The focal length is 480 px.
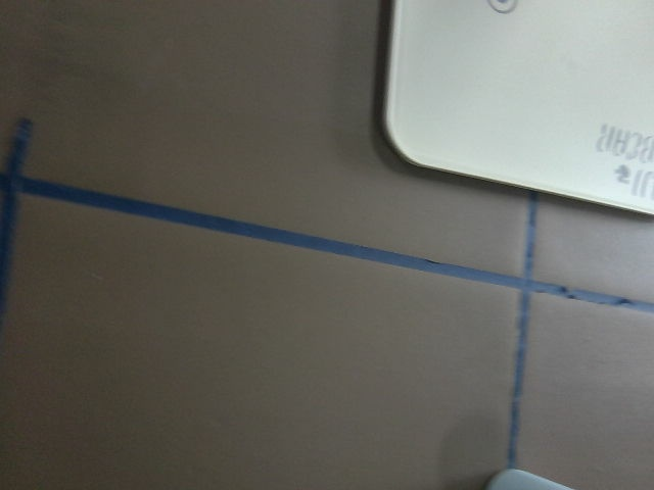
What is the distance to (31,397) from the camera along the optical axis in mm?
292

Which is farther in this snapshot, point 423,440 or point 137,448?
point 423,440

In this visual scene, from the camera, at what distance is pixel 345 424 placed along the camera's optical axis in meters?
0.37

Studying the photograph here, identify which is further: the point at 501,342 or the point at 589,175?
the point at 589,175

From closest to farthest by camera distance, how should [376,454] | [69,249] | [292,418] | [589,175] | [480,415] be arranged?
1. [69,249]
2. [292,418]
3. [376,454]
4. [480,415]
5. [589,175]

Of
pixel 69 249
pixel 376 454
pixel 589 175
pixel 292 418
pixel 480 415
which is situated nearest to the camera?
pixel 69 249

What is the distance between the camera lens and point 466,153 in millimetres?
410

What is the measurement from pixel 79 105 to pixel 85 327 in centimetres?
14.1

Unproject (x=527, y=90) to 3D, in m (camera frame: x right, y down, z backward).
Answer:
(0.185, -0.146, -0.439)

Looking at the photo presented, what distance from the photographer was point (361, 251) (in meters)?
0.38

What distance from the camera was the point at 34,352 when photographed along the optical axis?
29.3 cm

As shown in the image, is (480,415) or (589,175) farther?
(589,175)

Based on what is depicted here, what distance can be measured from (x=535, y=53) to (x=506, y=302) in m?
0.23

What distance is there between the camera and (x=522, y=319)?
0.44 meters

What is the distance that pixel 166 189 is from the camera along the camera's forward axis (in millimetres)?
321

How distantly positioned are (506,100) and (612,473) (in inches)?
15.36

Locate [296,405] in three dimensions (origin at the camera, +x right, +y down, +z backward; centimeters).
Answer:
(-2.3, 11.9, -35.7)

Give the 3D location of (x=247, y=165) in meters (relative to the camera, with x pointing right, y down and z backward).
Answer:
(-0.058, -0.059, -0.343)

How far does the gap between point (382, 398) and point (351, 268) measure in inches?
4.30

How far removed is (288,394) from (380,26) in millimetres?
297

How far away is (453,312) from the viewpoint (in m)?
0.41

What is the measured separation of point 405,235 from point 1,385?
0.30m

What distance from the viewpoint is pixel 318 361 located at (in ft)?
1.20
